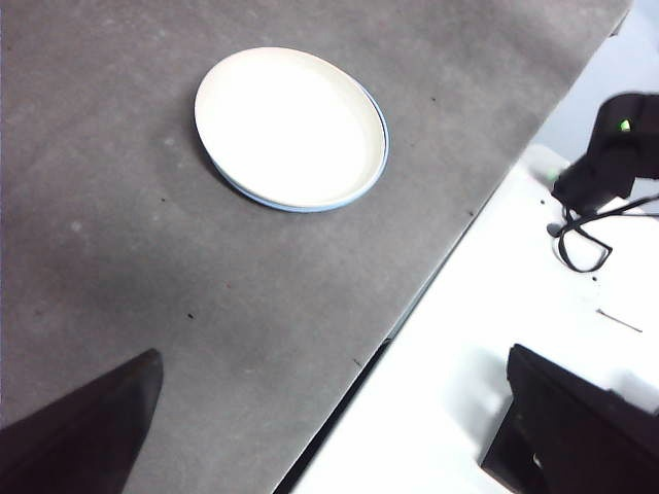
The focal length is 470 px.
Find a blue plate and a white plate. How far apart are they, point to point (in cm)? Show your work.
Blue plate: at (299, 208), depth ≈ 47.4 cm
White plate: at (291, 128), depth ≈ 52.1 cm
Offset across the image ≈ 9.4 cm
Depth offset = 52.1 − 47.4 = 4.7 cm
Total distance = √(offset across the image² + depth offset²) = √(9.4² + 4.7²) = 10.5 cm
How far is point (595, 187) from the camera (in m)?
0.50
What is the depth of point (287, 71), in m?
0.54
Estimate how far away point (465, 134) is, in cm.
57.9
